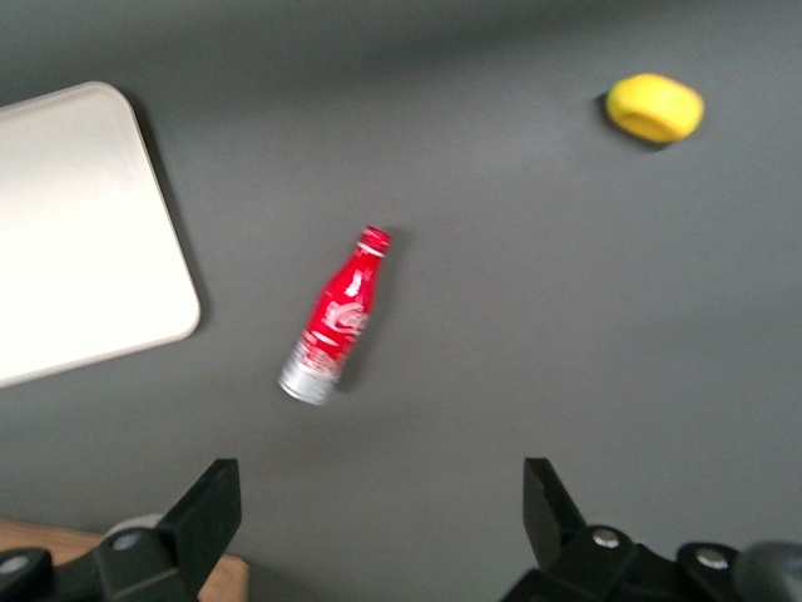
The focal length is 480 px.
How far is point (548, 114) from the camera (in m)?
0.48
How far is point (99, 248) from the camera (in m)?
0.51
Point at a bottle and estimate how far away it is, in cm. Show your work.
Position in the image: (310, 375)
Edge pixels: (298, 397), (382, 232)
Apparent span = √((382 - 298)² + (397 - 232)²) = 185 px
Physical span ≈ 19.1 cm
Depth = focal length × physical span / apparent span = 480 × 19.1 / 185 = 49.6 cm
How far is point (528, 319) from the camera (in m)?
0.51
